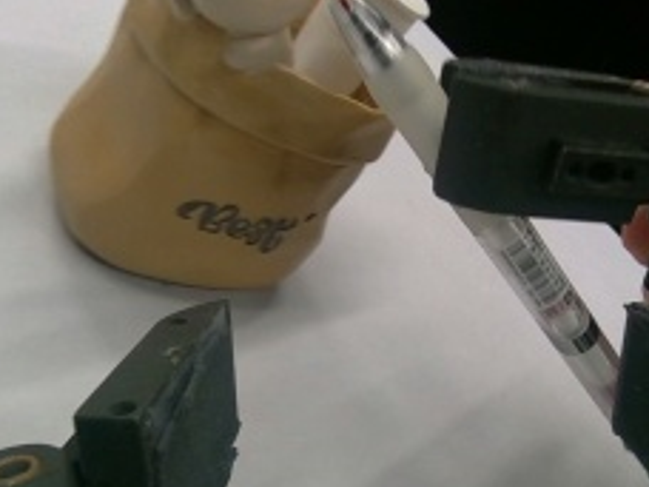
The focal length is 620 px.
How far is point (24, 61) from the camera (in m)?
0.214
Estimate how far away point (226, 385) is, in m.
0.097
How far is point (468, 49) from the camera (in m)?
1.186
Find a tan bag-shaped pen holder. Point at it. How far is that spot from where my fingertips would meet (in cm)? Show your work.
Where the fingertips would meet: pixel (416, 377), depth ≈ 11.4 cm
Tan bag-shaped pen holder: pixel (212, 158), depth ≈ 15.3 cm
Ahead = object depth − fingertip depth = 15.3 − 11.4 = 3.9 cm
Right of the fingertips ≈ -4.7 cm
Down from the fingertips ≈ -5.2 cm
Distance = √(ahead² + right² + down²) = √(3.9² + (-4.7)² + (-5.2)²) = 8.0 cm
